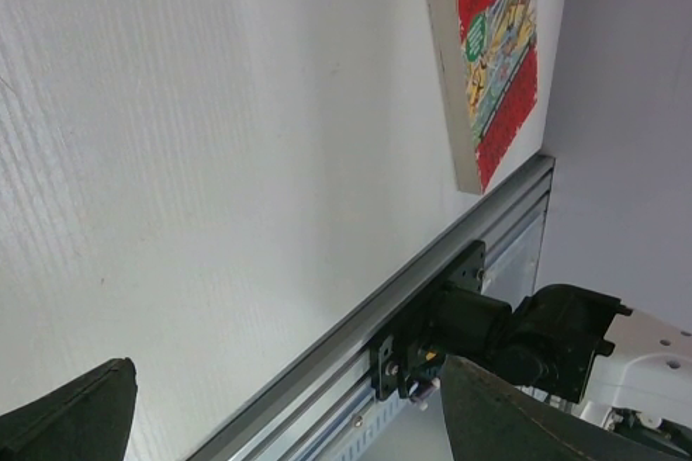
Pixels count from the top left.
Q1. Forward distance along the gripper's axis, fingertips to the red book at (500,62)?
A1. 34.1 centimeters

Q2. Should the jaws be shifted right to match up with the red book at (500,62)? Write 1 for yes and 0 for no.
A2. 1

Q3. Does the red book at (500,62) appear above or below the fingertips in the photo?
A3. above

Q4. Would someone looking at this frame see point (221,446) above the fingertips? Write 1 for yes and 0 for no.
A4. 0

